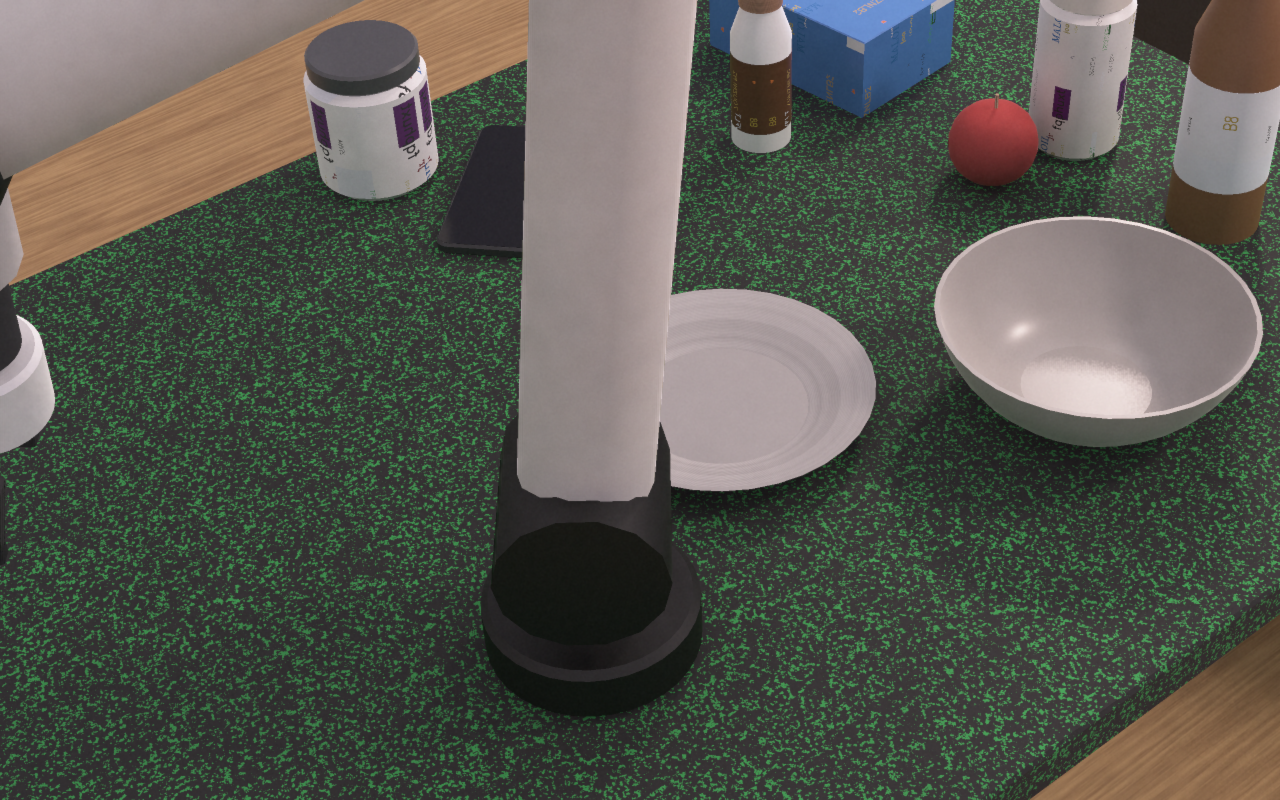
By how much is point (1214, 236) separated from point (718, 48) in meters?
0.409

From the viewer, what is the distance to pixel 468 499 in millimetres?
1129

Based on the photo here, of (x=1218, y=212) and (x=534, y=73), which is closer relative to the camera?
(x=534, y=73)

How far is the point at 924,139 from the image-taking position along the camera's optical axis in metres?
1.381

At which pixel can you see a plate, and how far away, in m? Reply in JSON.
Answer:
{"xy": [758, 389], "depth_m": 1.183}

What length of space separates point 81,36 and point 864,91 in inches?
29.05

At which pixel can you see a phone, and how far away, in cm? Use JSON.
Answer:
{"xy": [489, 197], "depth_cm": 133.8}

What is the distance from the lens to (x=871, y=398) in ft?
3.768

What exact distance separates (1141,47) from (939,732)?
67.5 centimetres

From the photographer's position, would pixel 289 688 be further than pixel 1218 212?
No

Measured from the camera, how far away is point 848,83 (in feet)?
4.580

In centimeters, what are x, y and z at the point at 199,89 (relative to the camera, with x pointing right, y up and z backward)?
(-58.9, 41.5, -263.1)

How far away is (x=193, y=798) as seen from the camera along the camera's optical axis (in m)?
0.977

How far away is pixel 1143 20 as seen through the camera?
69.43 inches

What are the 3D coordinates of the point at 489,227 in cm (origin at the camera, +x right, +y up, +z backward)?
(-10.0, 11.5, -131.2)

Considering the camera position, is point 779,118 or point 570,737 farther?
point 779,118

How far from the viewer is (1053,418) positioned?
107.7 cm

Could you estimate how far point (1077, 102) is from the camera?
4.317 ft

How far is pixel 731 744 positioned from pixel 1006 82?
0.640 metres
